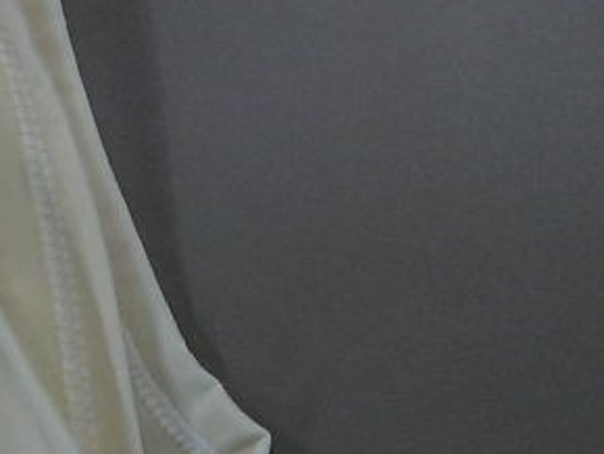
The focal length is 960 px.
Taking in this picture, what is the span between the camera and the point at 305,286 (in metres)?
0.234

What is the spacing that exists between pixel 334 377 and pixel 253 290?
0.091ft

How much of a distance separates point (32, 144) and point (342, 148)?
0.256ft

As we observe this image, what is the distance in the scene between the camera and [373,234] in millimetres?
233

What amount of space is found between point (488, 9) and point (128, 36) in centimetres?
9.1

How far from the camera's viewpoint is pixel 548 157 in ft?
0.750

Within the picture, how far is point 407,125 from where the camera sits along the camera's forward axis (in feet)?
0.765

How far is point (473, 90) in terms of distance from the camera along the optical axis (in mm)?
232

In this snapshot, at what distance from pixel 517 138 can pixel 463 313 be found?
0.043m

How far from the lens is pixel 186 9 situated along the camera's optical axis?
24.2cm

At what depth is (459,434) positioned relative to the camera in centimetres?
22.7

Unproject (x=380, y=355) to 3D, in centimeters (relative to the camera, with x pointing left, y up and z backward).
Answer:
(-1.8, -2.9, -23.0)

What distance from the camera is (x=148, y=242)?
23.9 cm

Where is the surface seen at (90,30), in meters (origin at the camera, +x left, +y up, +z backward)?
(0.055, 0.051, -0.245)

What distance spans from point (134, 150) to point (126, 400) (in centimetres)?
6.1

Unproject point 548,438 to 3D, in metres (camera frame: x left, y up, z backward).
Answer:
(-0.054, -0.046, -0.225)

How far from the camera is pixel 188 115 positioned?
24.0cm

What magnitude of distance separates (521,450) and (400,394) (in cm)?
2.9
